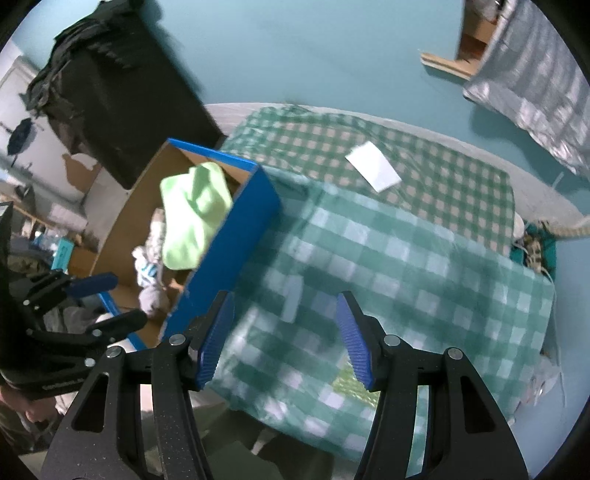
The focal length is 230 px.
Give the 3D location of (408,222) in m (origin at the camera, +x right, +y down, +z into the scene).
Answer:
(0.187, -0.024, 0.311)

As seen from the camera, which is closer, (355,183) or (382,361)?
(382,361)

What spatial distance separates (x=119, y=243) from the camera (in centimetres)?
34.5

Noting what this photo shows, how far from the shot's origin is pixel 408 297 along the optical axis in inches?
10.94

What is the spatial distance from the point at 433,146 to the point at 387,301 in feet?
2.29

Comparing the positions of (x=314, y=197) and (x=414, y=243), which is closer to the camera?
(x=414, y=243)

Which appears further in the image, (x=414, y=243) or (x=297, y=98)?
(x=297, y=98)

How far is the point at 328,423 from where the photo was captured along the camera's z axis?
9.52 inches

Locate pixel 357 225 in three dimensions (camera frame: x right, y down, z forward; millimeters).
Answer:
(108, -20, 330)

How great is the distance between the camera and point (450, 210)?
0.60 meters

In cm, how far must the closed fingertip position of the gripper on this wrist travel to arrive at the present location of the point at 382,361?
7.0

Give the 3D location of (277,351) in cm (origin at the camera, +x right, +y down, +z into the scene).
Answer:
(-1.1, 16.1, 29.7)

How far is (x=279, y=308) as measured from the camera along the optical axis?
317 millimetres

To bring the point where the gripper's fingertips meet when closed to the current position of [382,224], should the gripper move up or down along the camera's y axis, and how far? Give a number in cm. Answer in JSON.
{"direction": "up", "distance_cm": 5.8}

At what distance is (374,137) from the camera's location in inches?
28.58

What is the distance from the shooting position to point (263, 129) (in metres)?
0.89

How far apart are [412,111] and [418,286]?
663 mm

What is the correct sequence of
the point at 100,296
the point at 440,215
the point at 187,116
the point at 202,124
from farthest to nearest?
the point at 202,124
the point at 187,116
the point at 440,215
the point at 100,296

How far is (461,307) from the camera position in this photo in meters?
0.25

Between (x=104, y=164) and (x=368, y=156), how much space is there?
1.15 m

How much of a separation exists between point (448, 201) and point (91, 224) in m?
2.74

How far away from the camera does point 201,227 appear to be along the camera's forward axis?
12.18 inches

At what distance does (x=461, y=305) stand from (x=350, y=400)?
210 mm

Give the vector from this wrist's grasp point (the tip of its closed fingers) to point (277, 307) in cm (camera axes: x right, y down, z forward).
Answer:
(-1.4, 6.2, 19.0)

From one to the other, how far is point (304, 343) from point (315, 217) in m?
0.19

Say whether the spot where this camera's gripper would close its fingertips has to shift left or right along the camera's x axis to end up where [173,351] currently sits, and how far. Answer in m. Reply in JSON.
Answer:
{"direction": "left", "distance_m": 0.042}

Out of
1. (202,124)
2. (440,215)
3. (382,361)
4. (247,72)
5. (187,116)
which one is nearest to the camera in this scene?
(382,361)
